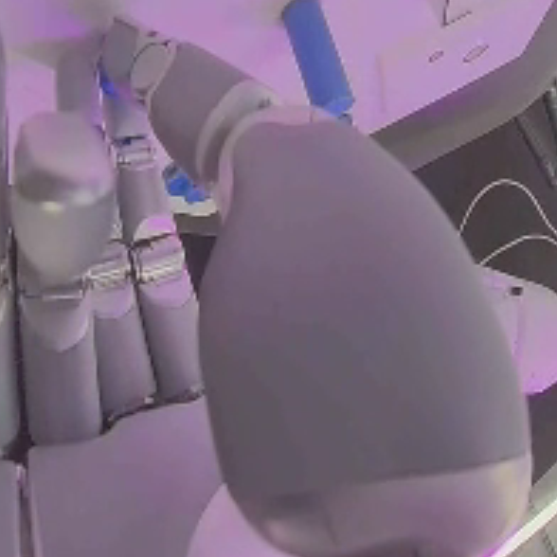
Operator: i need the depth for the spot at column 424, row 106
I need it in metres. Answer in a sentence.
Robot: Seen from the camera, the spot at column 424, row 106 lies at a depth of 0.365 metres.
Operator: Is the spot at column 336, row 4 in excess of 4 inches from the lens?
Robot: Yes
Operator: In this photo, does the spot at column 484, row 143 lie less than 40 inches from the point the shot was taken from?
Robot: Yes
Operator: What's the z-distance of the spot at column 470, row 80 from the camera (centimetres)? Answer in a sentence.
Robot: Looking through the camera, the spot at column 470, row 80 is about 33.6 centimetres away.
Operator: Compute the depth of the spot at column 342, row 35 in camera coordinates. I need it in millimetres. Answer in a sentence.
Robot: The estimated depth of the spot at column 342, row 35 from the camera is 185 millimetres.
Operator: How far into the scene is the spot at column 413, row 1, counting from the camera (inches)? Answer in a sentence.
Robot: The depth of the spot at column 413, row 1 is 6.9 inches.
